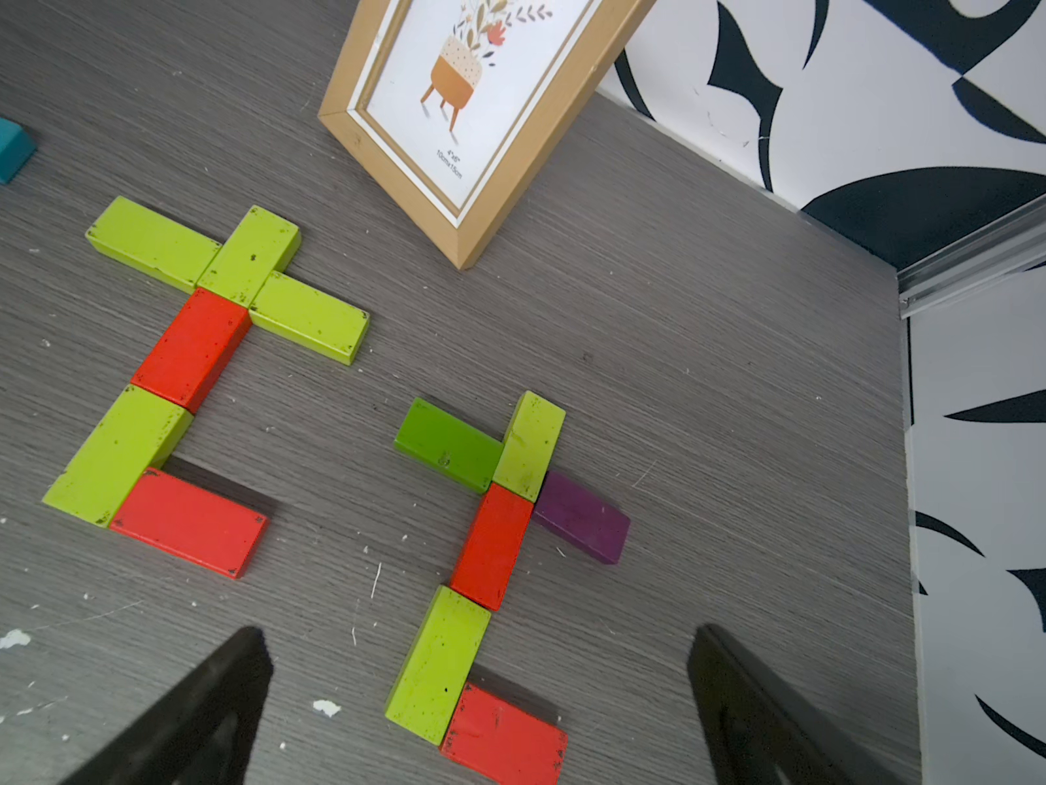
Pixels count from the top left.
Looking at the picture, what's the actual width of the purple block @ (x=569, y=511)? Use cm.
Probably around 3 cm.
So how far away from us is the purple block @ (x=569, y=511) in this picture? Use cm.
Close to 26 cm.
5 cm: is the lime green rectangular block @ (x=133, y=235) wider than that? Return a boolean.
false
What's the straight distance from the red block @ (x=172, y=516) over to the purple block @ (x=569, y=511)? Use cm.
Straight line: 20 cm.
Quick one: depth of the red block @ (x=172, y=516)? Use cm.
Looks like 21 cm.
